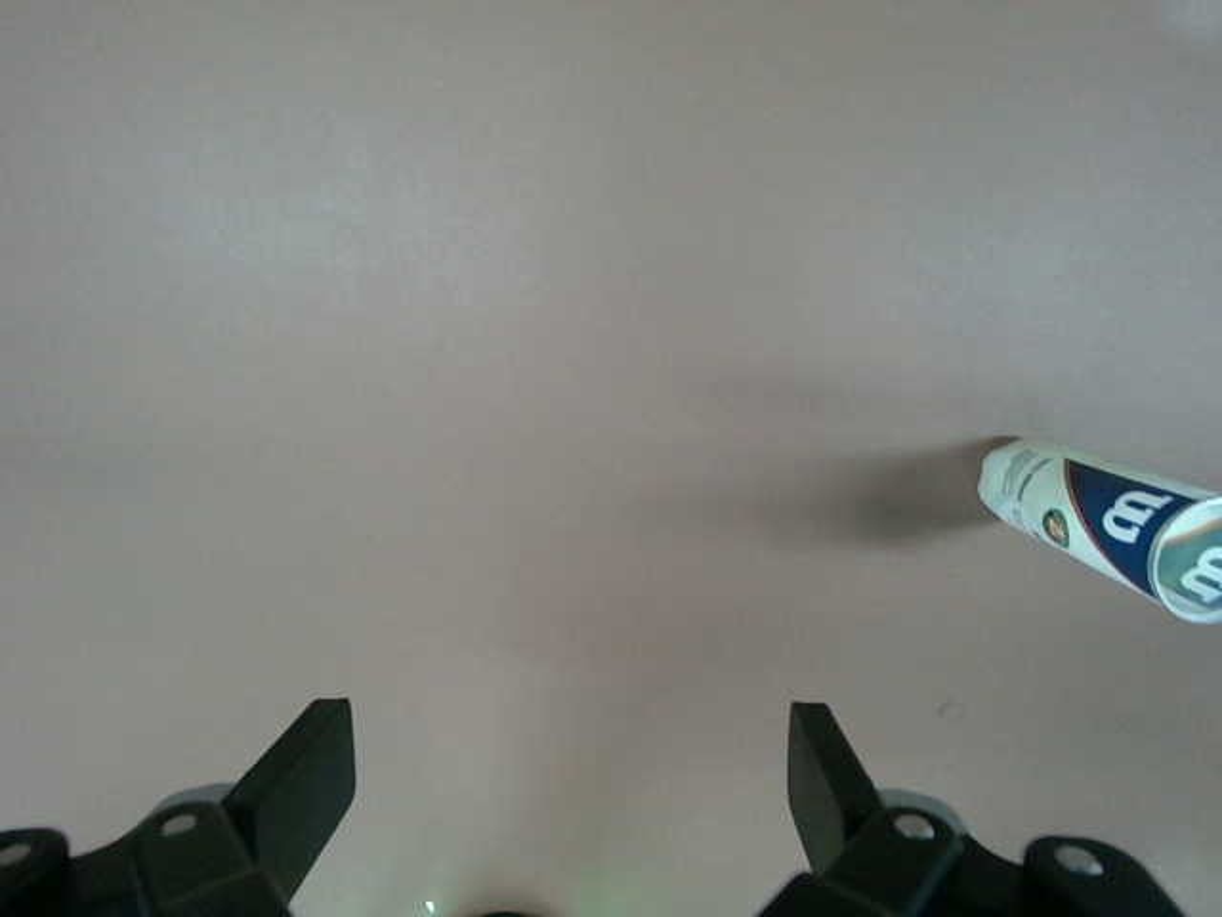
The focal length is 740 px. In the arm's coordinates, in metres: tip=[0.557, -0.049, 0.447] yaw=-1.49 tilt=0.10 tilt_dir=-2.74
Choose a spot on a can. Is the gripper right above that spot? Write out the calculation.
Can: at (1108, 526)
Spot straight below the gripper: (587, 441)
Offset right in the picture: about 0.330 m
Offset up in the picture: about -0.036 m
Picture right, in the arm's axes = (cos(yaw), sin(yaw)) = (cos(-1.49), sin(-1.49)) = (0.081, -0.997)
Picture up, in the arm's axes = (-sin(yaw), cos(yaw)) = (0.997, 0.081)
Move = offset right * picture right + offset up * picture up = 0.330 * (0.081, -0.997) + (-0.036) * (0.997, 0.081) = (-0.009, -0.332) m
Target = tip + move = (0.557, -0.049) + (-0.009, -0.332) = (0.548, -0.381) m
Length of the move = sqrt((-0.009)^2 + (-0.332)^2) = 0.332 m
Lined up (within 0.02 m)? 0.332 >= 0.02, so no
